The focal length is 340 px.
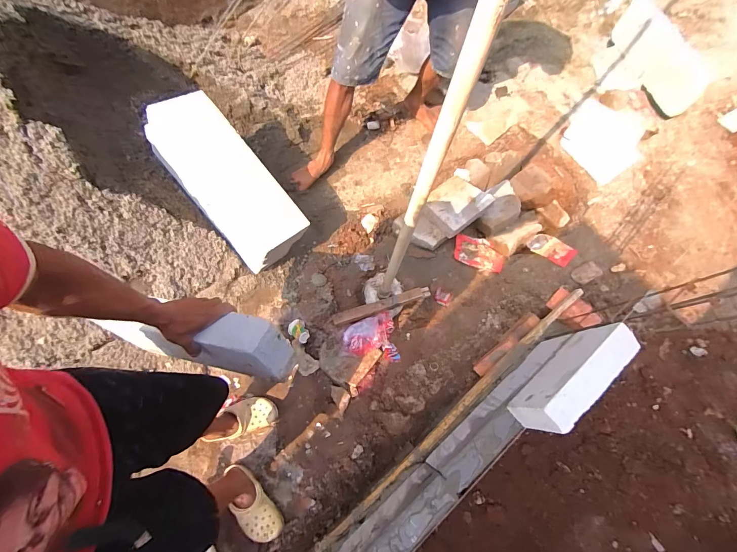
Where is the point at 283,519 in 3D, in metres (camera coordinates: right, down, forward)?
(-0.272, 0.783, 1.086)

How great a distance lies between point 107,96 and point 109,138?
0.464ft

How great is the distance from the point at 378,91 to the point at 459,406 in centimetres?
141.9

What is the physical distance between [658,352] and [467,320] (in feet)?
2.163

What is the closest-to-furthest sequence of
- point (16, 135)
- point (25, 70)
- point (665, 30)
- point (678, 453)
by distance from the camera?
point (16, 135)
point (25, 70)
point (678, 453)
point (665, 30)

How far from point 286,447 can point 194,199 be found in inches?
35.96

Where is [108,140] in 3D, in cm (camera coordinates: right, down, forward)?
(-84.0, -43.9, 109.5)

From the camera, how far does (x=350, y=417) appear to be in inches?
47.68

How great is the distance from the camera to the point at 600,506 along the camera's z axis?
983mm

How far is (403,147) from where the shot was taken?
1579 mm

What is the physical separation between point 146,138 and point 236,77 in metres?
0.515

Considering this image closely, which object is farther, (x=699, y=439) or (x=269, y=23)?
(x=269, y=23)

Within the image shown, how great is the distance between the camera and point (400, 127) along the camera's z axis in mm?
1609

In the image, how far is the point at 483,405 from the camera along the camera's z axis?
108.0 cm

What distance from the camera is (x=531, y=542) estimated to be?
0.948 m

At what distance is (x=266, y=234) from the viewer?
1.224 meters

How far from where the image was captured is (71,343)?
1013 mm

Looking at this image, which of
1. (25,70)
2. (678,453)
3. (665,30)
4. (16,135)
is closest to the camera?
(16,135)

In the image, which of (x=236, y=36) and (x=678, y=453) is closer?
(x=678, y=453)

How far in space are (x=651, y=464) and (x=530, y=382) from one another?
49.8cm

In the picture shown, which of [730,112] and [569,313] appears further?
[730,112]

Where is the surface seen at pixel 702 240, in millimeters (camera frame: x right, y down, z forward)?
(1386, -148, 1405)

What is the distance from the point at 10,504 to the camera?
0.226m
